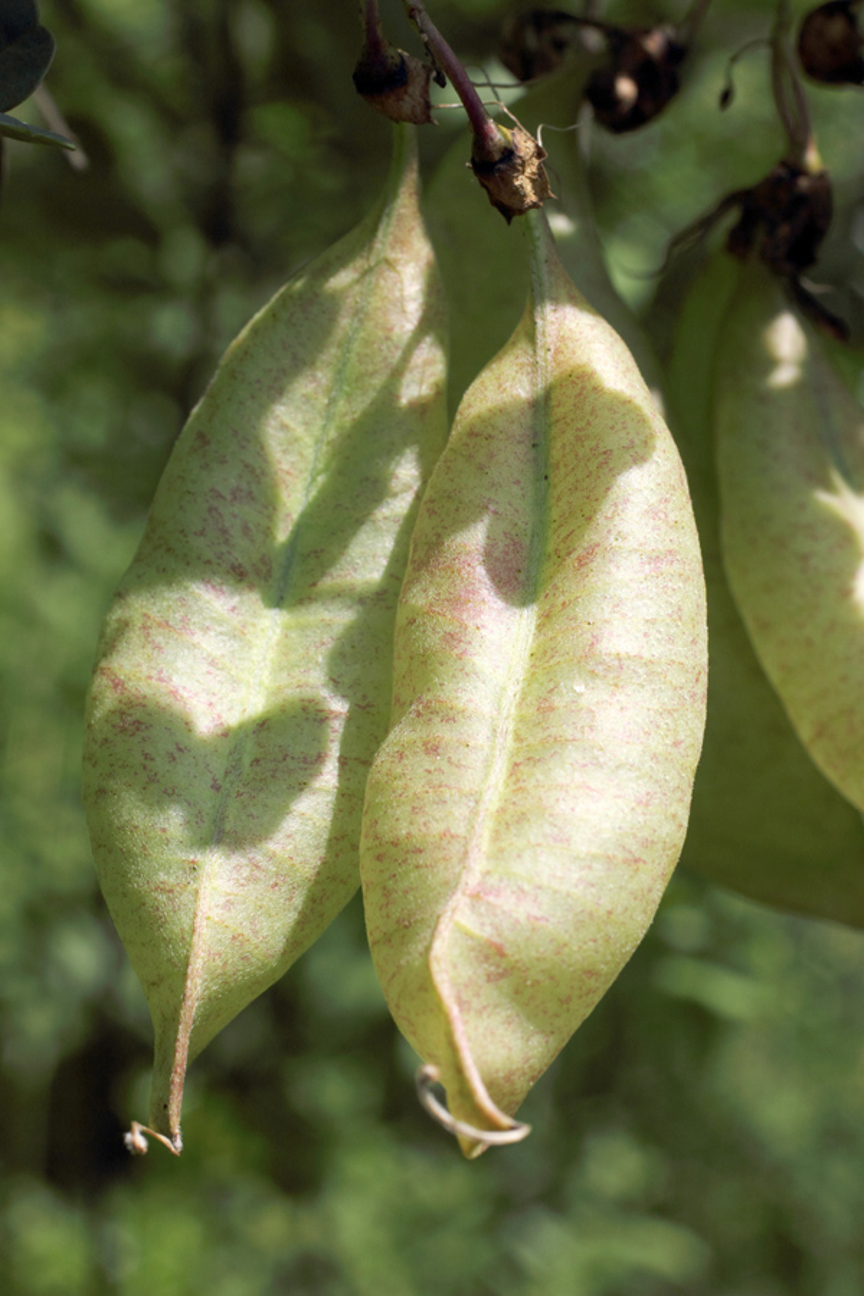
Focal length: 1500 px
what depth is the spot at (598, 617) at

8.2 cm

What is the distance between the camera and the inflated seed pod at (265, 631)?

9.2 cm

Could you estimate how much farther the spot at (316, 307) is from the camera than the thin curled tendril at (460, 1125)?

2.7 cm

What distance is the dried calyx at (511, 170) from the camera at?

9.1 cm

The spot at (360, 370) — depth?

9.8 cm

